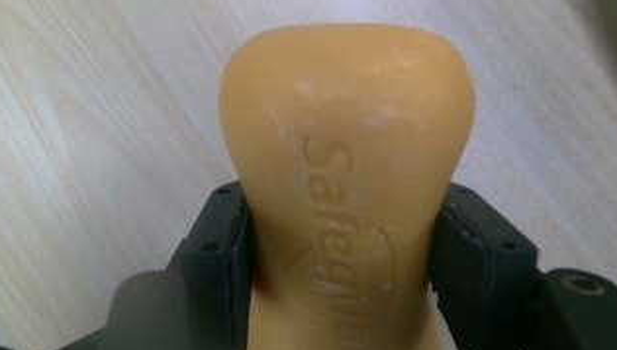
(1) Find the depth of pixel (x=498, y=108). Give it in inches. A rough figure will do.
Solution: 5
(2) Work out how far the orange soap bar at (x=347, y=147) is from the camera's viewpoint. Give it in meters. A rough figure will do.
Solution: 0.07
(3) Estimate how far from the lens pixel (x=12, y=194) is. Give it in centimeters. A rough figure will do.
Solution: 16
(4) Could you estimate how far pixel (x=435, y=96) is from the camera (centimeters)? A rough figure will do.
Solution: 7
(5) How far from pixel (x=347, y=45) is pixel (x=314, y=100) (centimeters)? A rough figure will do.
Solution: 1
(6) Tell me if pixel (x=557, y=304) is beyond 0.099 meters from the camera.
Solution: no
